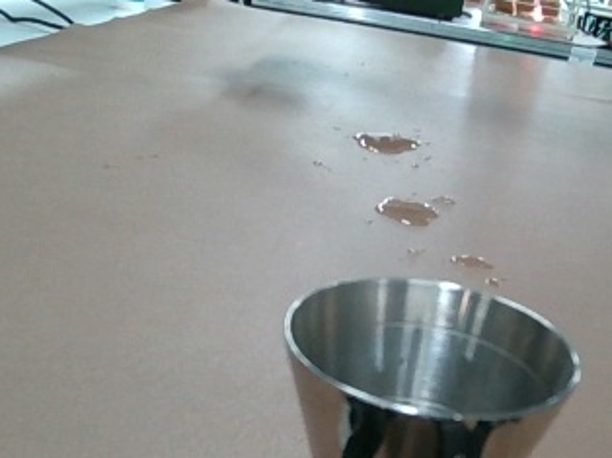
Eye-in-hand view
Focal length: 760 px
What is the distance between the camera and the surface at <418, 186> (centimeters)? Round it. Leave out the unit.
63

From where the camera is, is the surface at <334, 94> the more distant one compared to the surface at <168, 28>?
no

What is the depth value of the surface at <47, 281> (centimeters)? Round it. Leave out the unit.
39

What's the camera's distance to the surface at <496, 92> (centimeters)? Round it. Leave out the unit.
119

Report the depth value at the surface at <65, 41>. (Unit: centimeters) Round it. Leave out the unit.
107

Tell me how far it is between the surface at <496, 92> and the surface at <418, 186>. (Unit: centimeters) Round it. Leave out the unit.
61

Tell me how far it is between the surface at <65, 41> and the surface at <168, 28>. (Unit: centimeters) Round it. Leave out the unit.
28

distance from camera to the surface at <131, 119> (centimeters)? Round it. Leave out the unit.
72

